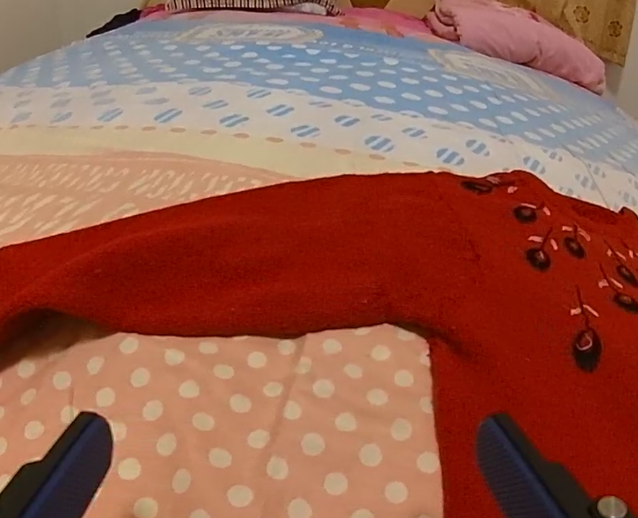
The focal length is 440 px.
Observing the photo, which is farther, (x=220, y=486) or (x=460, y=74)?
(x=460, y=74)

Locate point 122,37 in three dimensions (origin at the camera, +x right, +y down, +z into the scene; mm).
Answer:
(-458, -546, 887)

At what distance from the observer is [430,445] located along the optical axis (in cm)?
17.1

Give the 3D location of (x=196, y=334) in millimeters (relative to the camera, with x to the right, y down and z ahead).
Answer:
(-61, 37, 211)

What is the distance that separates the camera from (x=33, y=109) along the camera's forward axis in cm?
46.1

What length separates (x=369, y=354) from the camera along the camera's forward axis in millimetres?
211

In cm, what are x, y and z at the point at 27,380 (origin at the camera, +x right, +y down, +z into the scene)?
(-13.9, 5.6, 17.0)

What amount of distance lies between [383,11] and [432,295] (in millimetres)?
1534

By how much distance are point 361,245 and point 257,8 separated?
1352 millimetres

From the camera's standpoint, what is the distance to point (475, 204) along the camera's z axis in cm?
33.7

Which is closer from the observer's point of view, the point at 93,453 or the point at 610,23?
the point at 93,453

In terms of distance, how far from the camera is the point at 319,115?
0.463 metres

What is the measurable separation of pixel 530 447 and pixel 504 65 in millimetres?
1194

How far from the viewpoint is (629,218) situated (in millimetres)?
376

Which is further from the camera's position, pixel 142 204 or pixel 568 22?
pixel 568 22

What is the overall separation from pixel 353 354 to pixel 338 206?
0.425 ft

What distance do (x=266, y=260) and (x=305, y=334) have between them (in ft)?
0.184

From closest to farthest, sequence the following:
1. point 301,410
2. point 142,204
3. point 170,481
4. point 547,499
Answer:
1. point 547,499
2. point 170,481
3. point 301,410
4. point 142,204

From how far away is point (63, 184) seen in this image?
0.318m

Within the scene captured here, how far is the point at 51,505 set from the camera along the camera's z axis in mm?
66

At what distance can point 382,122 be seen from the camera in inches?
18.66

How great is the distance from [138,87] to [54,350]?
0.447m

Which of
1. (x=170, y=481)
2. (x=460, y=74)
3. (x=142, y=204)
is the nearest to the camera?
(x=170, y=481)
